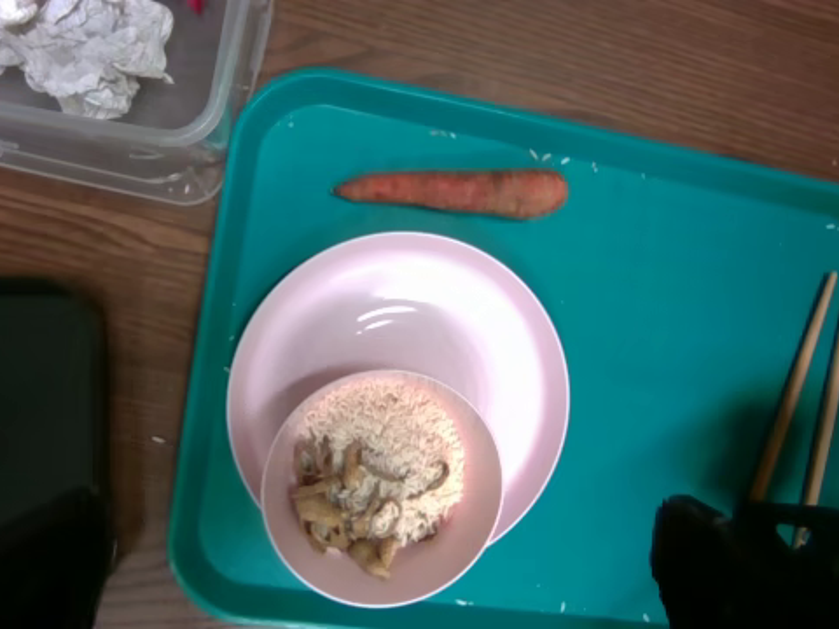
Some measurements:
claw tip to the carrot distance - 23 centimeters.
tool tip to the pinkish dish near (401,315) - 23 centimeters.
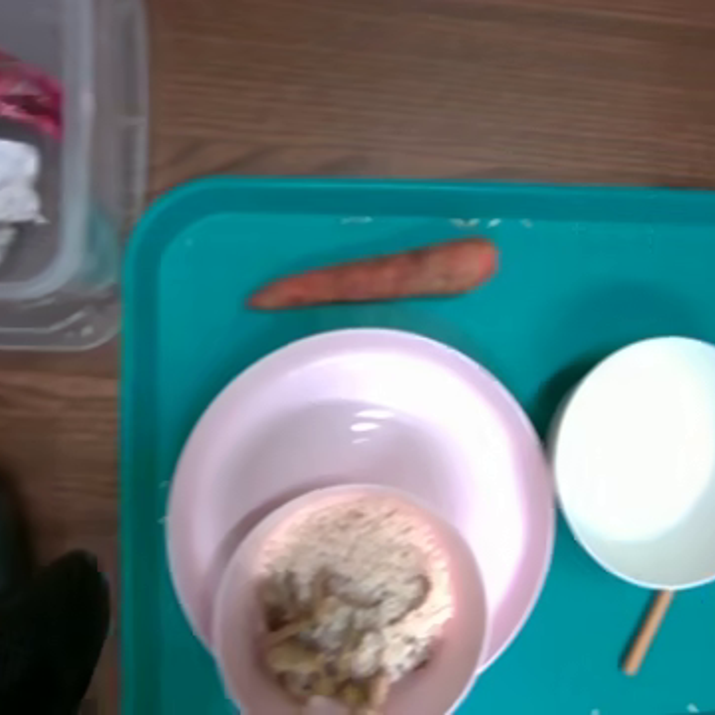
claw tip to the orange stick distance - 23 centimeters.
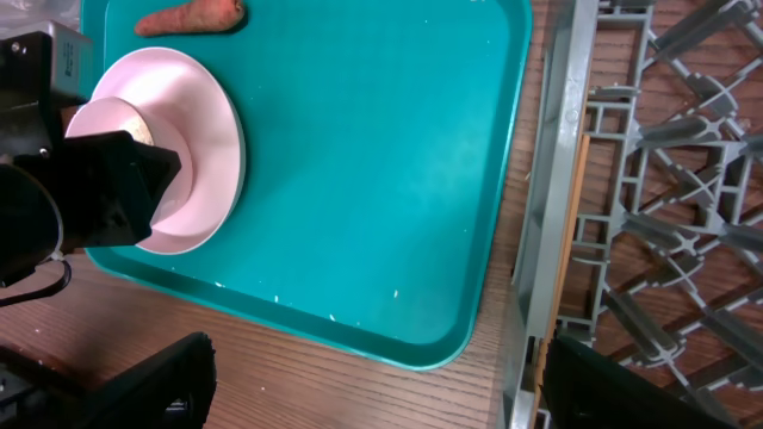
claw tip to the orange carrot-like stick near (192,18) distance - 33 centimeters.
